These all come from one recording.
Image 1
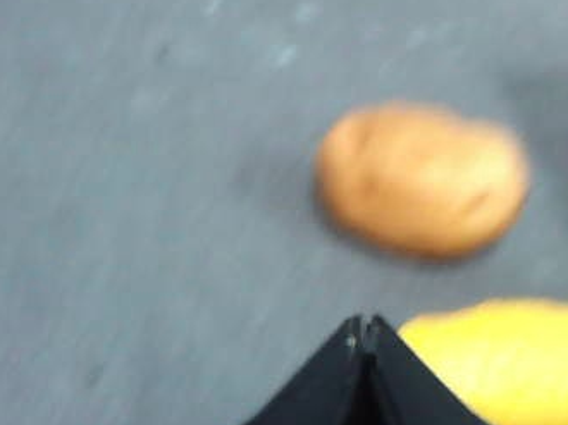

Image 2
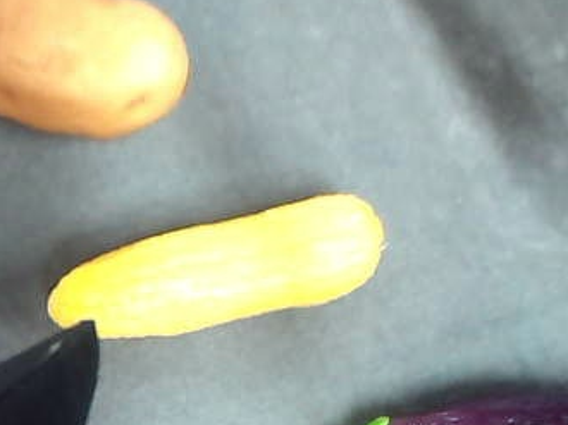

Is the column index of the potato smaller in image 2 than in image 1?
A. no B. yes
B
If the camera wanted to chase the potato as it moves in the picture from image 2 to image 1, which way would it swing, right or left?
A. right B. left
A
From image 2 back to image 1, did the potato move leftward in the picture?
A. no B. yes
A
